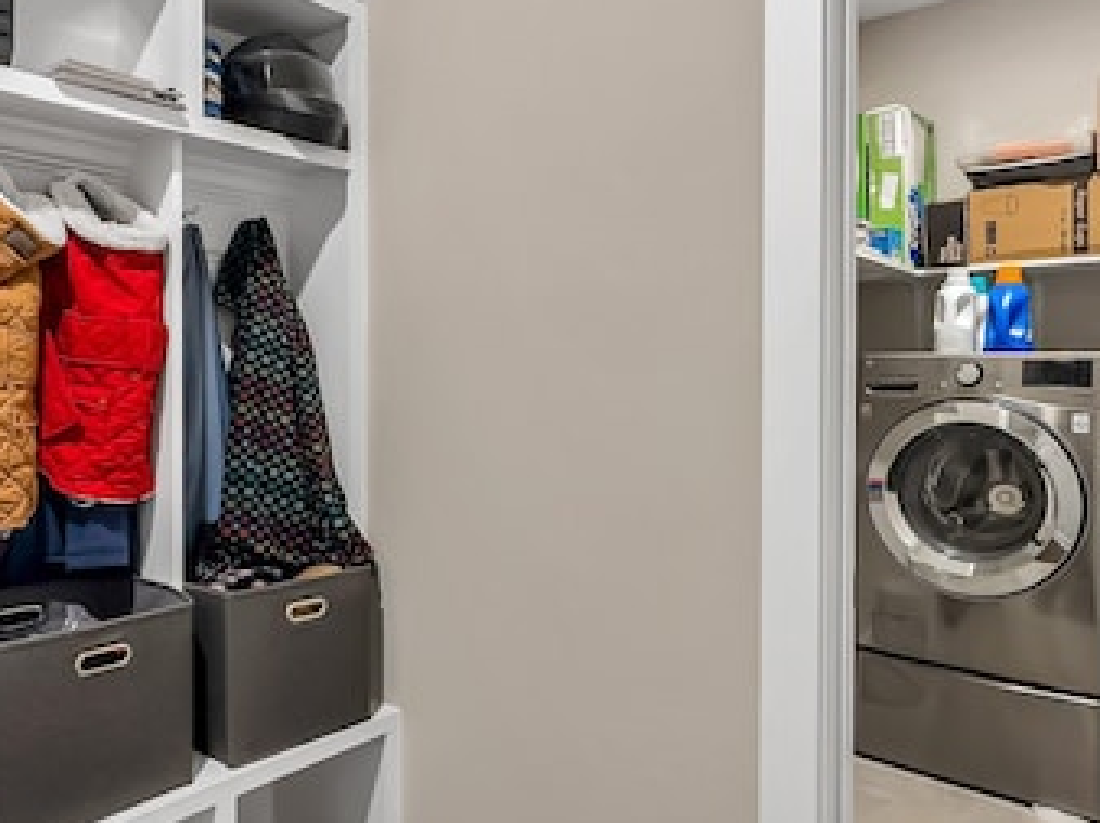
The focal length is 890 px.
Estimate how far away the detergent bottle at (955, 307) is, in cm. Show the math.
Opposite edges: (960, 270), (958, 353)
Physical size ~ 27.4 cm
Size in the image = sqrt((960 - 958)**2 + (353 - 270)**2) = 83 px
Distance from the camera = focal length * physical size / size in the image = 890 * 27.4 / 83 = 293.8 cm
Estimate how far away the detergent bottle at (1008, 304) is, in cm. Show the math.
Opposite edges: (1006, 267), (1009, 352)
Physical size ~ 27.6 cm
Size in the image = sqrt((1009 - 1006)**2 + (352 - 267)**2) = 85 px
Distance from the camera = focal length * physical size / size in the image = 890 * 27.6 / 85 = 289.0 cm
